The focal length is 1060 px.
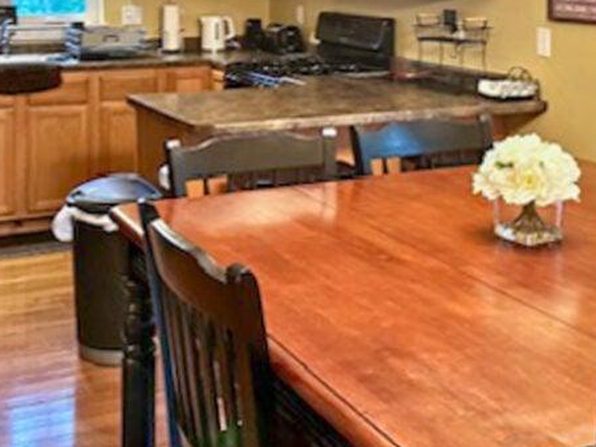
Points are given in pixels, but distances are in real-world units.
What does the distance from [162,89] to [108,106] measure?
0.32 meters

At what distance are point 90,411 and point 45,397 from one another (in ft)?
0.69

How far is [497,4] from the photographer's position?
4378 mm

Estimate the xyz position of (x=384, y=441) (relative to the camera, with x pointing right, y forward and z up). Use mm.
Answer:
(103, 1275, -254)

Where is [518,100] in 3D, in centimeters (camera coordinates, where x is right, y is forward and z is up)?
(87, 412, 49)

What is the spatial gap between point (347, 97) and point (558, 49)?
87 cm

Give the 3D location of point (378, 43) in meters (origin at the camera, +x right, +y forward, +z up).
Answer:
(0.41, 5.27, 0.91)

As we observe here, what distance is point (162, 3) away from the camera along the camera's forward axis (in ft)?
21.4

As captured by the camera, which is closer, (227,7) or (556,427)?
(556,427)

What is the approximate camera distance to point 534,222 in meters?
2.13

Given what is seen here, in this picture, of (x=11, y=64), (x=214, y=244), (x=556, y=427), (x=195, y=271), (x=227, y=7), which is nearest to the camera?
(x=556, y=427)

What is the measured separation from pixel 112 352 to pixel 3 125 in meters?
2.13

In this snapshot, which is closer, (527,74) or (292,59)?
(527,74)

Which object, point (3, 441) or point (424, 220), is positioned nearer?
point (424, 220)

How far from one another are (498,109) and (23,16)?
344 cm

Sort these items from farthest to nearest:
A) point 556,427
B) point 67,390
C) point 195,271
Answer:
point 67,390 → point 195,271 → point 556,427

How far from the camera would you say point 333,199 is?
8.31 feet

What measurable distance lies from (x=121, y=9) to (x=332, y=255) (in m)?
4.75

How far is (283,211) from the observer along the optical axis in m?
2.41

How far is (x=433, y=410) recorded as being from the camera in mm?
1344

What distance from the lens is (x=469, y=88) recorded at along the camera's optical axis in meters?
4.48

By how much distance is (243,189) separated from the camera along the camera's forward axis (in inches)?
112

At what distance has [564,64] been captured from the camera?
400 centimetres
